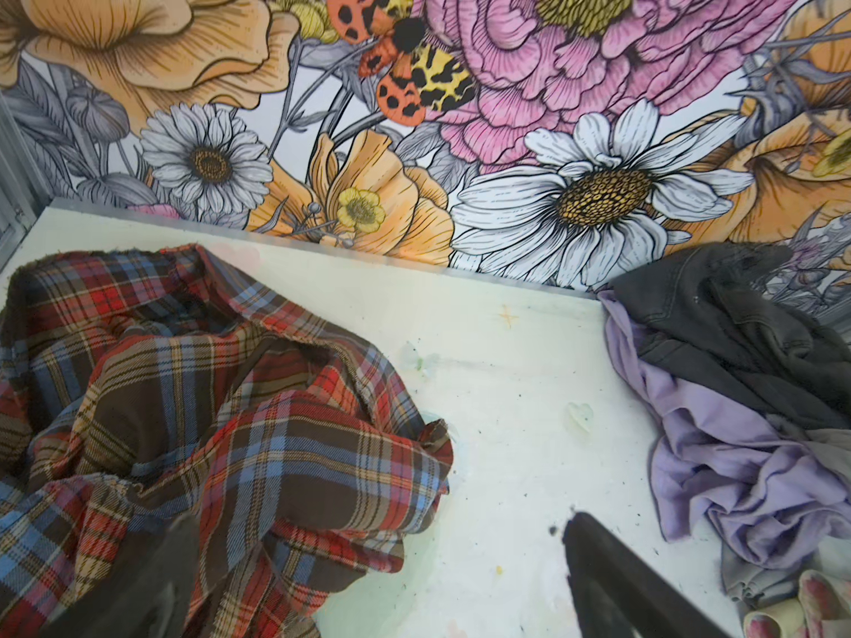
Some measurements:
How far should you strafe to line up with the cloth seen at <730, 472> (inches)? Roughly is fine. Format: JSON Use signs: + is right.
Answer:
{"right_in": 14}
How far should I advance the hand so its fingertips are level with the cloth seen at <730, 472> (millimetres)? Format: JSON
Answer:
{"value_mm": 205}
